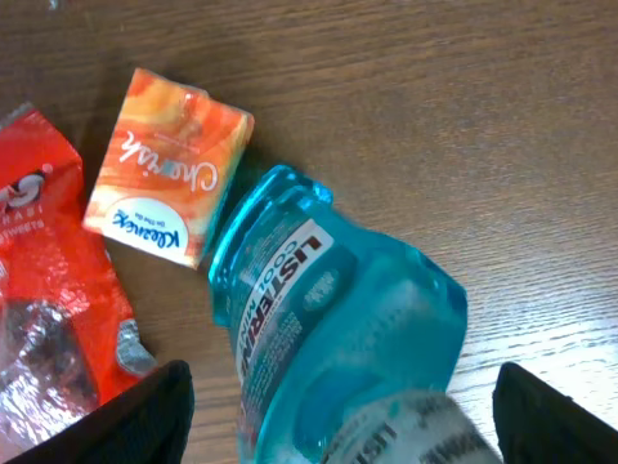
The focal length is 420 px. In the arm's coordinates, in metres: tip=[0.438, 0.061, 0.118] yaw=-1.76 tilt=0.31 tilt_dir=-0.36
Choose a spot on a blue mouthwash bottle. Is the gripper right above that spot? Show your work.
Blue mouthwash bottle: pixel (332, 321)
Going straight down, the gripper lands at: (339, 384)
Error right in the image ~ -0.001 m
Error up in the image ~ 0.011 m
Image right, in the arm's axes = (cos(yaw), sin(yaw)) = (cos(-1.76), sin(-1.76)) = (-0.188, -0.982)
Image up, in the arm's axes = (-sin(yaw), cos(yaw)) = (0.982, -0.188)
Move = error right * image right + error up * image up = -0.001 * (-0.188, -0.982) + 0.011 * (0.982, -0.188) = (0.011, -0.001) m
Target = tip + move = (0.438, 0.061) + (0.011, -0.001) = (0.449, 0.060) m
Distance to move = sqrt(0.011**2 + (-0.001)**2) = 0.011 m
Lined up (within 0.02 m)? 0.011 < 0.02, so yes
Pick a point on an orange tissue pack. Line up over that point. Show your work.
Orange tissue pack: pixel (169, 168)
Going straight down, the gripper lands at: (339, 384)
Error right in the image ~ -0.072 m
Error up in the image ~ 0.051 m
Image right, in the arm's axes = (cos(yaw), sin(yaw)) = (cos(-1.76), sin(-1.76)) = (-0.188, -0.982)
Image up, in the arm's axes = (-sin(yaw), cos(yaw)) = (0.982, -0.188)
Move = error right * image right + error up * image up = -0.072 * (-0.188, -0.982) + 0.051 * (0.982, -0.188) = (0.064, 0.061) m
Target = tip + move = (0.438, 0.061) + (0.064, 0.061) = (0.502, 0.122) m
Distance to move = sqrt(0.064**2 + 0.061**2) = 0.088 m
Lined up already (within 0.02 m)? 0.088 >= 0.02, so no
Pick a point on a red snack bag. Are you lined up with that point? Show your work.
Red snack bag: pixel (9, 270)
Going straight down, the gripper lands at: (339, 384)
Error right in the image ~ -0.139 m
Error up in the image ~ 0.007 m
Image right, in the arm's axes = (cos(yaw), sin(yaw)) = (cos(-1.76), sin(-1.76)) = (-0.188, -0.982)
Image up, in the arm's axes = (-sin(yaw), cos(yaw)) = (0.982, -0.188)
Move = error right * image right + error up * image up = -0.139 * (-0.188, -0.982) + 0.007 * (0.982, -0.188) = (0.033, 0.135) m
Target = tip + move = (0.438, 0.061) + (0.033, 0.135) = (0.471, 0.196) m
Distance to move = sqrt(0.033**2 + 0.135**2) = 0.139 m
Lined up (within 0.02 m)? 0.139 >= 0.02, so no
